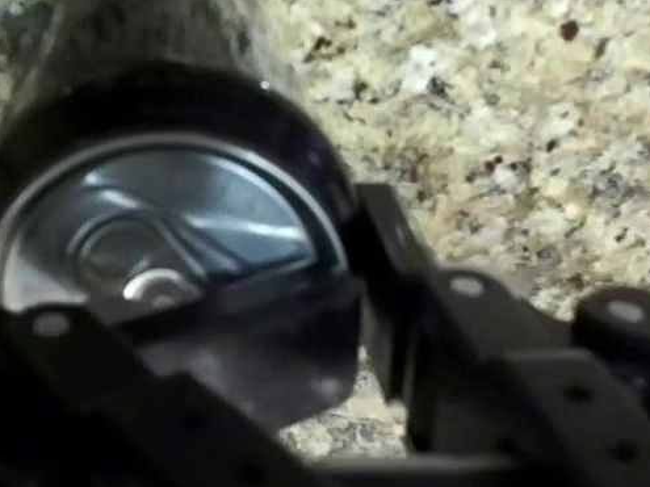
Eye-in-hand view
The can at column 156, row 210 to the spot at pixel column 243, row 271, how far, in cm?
1.7 centimeters

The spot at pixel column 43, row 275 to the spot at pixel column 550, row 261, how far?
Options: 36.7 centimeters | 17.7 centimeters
17.7 centimeters

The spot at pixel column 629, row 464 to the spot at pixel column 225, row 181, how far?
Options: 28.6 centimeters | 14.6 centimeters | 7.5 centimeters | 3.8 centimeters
7.5 centimeters

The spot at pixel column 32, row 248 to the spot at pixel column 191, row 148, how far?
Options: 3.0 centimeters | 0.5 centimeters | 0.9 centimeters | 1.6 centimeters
3.0 centimeters

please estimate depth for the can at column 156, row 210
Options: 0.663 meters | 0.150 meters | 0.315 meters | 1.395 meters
0.150 meters

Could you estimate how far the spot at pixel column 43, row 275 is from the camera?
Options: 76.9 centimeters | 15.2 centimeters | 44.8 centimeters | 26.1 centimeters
15.2 centimeters

